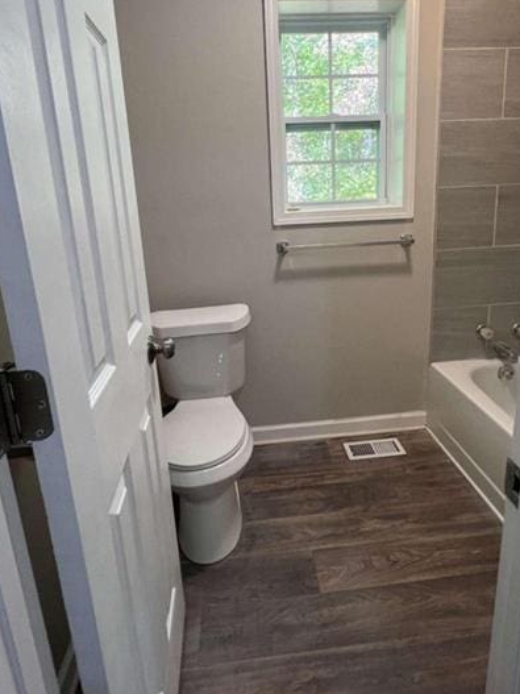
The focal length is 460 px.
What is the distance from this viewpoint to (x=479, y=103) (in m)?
1.90

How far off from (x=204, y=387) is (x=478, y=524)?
1207 millimetres

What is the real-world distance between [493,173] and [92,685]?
7.43 feet

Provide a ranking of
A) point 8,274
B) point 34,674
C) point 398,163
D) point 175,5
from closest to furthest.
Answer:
point 8,274, point 34,674, point 175,5, point 398,163

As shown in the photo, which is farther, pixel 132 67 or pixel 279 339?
pixel 279 339

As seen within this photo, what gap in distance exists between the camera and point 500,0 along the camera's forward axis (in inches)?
69.0

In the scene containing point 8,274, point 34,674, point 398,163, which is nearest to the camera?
point 8,274

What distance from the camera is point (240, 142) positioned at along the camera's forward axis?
191 centimetres

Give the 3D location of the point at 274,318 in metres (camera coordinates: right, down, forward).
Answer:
(0.07, -0.15, 2.21)

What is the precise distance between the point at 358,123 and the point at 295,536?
186 centimetres

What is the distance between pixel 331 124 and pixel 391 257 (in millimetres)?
713

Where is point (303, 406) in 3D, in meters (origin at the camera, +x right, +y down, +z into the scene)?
(0.23, 0.29, 2.39)

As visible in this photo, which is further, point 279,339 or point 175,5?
point 279,339

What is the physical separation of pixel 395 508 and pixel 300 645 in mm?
681

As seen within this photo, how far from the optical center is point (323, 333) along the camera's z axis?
226 cm

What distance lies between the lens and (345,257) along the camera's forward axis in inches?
84.2

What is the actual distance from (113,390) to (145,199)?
4.49 ft

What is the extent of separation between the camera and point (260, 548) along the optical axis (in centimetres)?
182

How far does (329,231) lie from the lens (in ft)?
6.87

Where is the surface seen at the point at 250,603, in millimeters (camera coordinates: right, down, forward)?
(-27, 822, 1619)

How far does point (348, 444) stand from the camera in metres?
2.38

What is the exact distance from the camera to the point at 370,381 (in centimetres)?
238

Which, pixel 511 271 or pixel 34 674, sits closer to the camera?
pixel 34 674
